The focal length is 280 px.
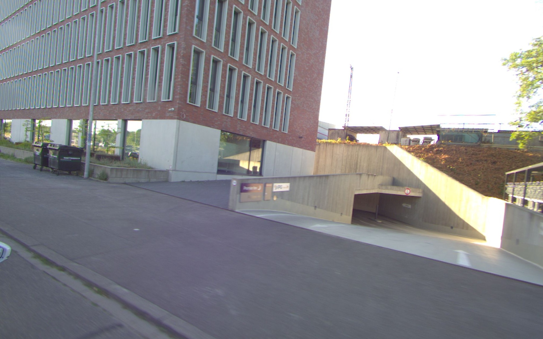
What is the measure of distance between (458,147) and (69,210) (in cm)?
3625

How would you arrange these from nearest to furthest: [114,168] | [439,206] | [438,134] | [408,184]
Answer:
[114,168]
[439,206]
[408,184]
[438,134]

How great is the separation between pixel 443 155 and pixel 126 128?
31.0 m

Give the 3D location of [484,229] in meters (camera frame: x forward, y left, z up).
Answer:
(19.38, -14.70, -3.51)

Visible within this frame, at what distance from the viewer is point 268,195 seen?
10342 mm

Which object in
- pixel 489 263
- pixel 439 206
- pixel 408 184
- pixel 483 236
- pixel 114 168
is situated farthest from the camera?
pixel 408 184

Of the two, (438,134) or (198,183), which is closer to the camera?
(198,183)

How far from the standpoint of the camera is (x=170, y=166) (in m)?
14.5

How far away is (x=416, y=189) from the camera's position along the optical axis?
25.3 m

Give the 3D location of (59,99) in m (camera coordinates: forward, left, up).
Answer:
(22.67, 17.31, 6.04)

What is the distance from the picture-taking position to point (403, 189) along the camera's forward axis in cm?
2503

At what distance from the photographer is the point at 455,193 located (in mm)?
21982

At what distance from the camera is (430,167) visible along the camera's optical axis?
24.9 metres

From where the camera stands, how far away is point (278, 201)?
1105 centimetres

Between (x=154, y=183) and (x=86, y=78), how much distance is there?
41.4ft

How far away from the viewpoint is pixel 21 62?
28.3m

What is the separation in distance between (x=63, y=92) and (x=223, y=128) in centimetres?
1532

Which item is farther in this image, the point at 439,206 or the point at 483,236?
the point at 439,206

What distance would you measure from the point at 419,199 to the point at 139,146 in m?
23.6

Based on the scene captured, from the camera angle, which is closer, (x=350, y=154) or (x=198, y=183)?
(x=198, y=183)

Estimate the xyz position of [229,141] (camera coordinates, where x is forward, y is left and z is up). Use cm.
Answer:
(2096, 325, 258)

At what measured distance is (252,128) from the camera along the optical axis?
1944 cm

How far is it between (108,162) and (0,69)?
3163cm
